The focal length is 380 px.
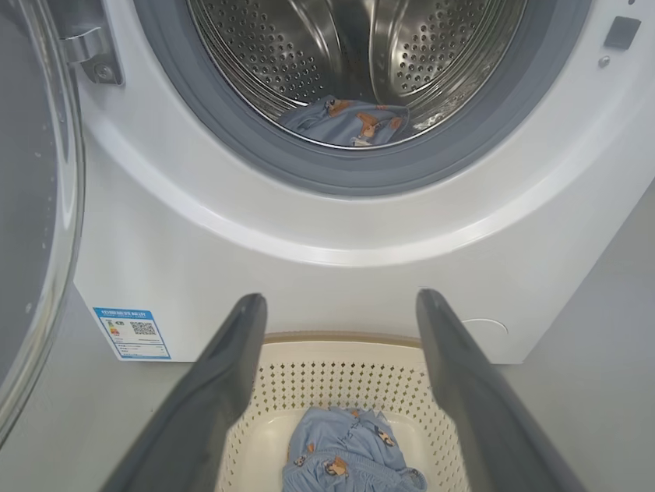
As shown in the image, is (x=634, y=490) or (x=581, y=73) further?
(x=634, y=490)

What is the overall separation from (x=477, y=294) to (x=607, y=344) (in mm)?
367

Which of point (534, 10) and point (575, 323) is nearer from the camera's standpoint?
point (534, 10)

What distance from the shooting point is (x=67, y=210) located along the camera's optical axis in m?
0.176

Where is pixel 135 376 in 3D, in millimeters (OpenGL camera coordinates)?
(-270, -184, -549)

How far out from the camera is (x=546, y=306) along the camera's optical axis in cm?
46.7

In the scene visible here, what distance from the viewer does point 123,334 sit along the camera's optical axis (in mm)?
485

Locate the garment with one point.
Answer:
[344,468]

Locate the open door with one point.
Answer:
(8, 196)

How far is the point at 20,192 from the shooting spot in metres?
0.176

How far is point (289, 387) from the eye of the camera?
484mm

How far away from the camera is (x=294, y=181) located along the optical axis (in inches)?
14.09

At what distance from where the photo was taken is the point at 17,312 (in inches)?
6.98

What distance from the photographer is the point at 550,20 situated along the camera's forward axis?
0.873 feet

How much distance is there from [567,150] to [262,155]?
28.0 centimetres

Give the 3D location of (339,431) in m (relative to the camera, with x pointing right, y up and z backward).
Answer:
(0.014, -0.215, -0.444)

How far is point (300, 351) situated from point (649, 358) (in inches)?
23.66

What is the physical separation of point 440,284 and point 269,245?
197 millimetres

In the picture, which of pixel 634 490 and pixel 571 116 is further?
pixel 634 490
